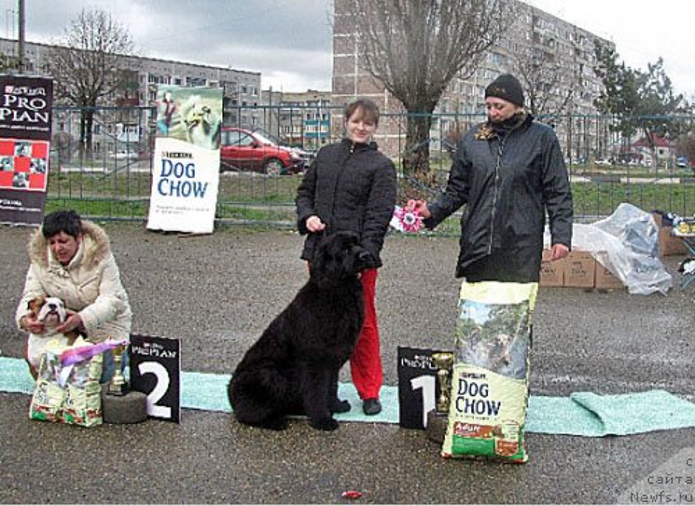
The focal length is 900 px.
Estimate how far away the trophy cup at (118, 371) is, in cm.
527.7
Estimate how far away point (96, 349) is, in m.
5.188
